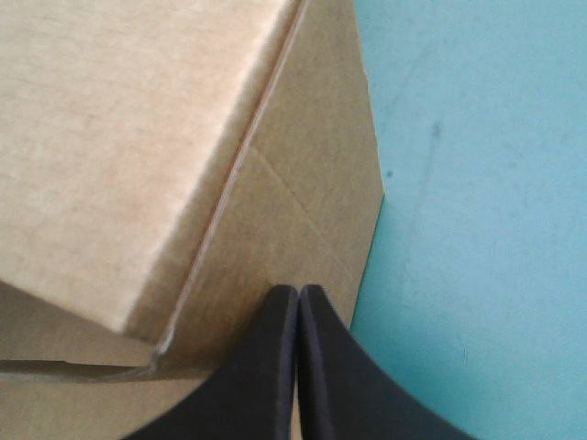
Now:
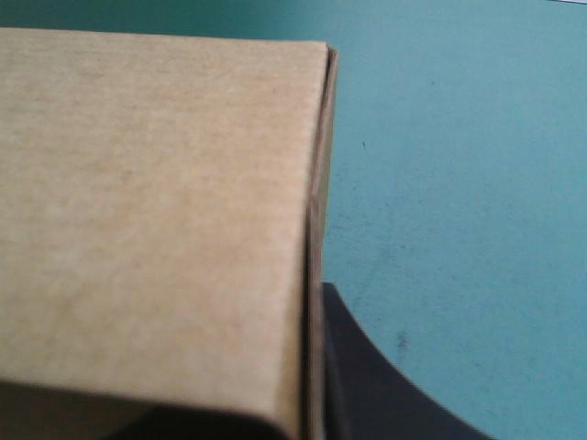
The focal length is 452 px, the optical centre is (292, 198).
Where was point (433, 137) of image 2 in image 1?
out of view
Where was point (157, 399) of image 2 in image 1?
moved
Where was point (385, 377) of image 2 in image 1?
on the gripper
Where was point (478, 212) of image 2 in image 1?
[499, 34]
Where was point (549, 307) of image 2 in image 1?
[559, 118]
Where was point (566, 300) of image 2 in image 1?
[578, 109]
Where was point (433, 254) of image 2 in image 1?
[449, 81]
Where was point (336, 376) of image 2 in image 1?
on the gripper
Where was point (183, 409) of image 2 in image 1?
on the gripper
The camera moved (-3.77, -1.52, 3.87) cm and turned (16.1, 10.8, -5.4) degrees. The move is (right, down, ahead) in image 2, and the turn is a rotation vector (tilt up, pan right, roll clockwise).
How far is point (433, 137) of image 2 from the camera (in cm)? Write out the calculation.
Match in image 1: out of view, so can't triangulate
Depth ≈ 31.1 cm
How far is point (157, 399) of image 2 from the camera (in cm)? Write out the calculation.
Match in image 1: it moved, so can't triangulate
Depth ≈ 6.4 cm
